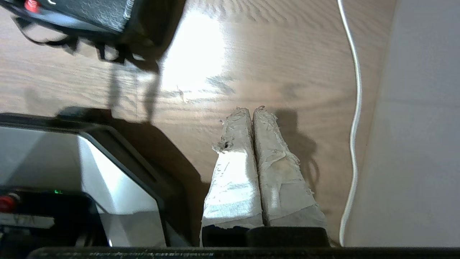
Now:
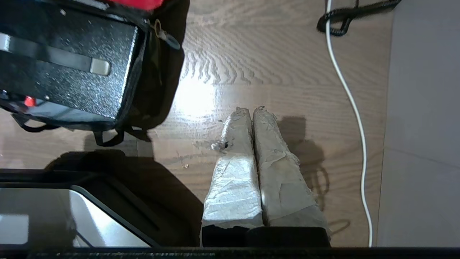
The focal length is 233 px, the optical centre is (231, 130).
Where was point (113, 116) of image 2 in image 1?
[119, 28]
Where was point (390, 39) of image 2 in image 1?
out of view
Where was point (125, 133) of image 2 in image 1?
[126, 60]
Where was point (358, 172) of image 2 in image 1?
[349, 122]
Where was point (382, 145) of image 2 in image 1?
[376, 97]
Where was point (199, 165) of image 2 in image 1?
[198, 101]
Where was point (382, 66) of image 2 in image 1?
[387, 17]
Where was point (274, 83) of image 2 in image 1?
[279, 24]
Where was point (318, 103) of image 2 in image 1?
[320, 49]
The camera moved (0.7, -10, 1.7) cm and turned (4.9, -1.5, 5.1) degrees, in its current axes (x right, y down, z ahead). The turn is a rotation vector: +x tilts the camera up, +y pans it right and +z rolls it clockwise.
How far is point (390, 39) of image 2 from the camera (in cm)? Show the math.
Match in image 1: out of view, so can't triangulate
Depth by eye ≈ 52.3 cm
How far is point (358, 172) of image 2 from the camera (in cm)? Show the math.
Match in image 1: (349, 122)
Lens distortion: small
With the camera's turn undone = (349, 122) rotated by (-4.9, 1.5, -5.1) degrees = (356, 131)
Shift in y = 131 − 172 = -41 px
Pixels from centre = 131 − 130 = 1 px
Depth = (focal length × move down − pixels from centre × move ahead) ÷ shift = (233 × (-10) − 1 × 1.7) ÷ (-41) = (-2330 − 1.7) ÷ (-41) = -2331.7 ÷ (-41) = 56.9 cm
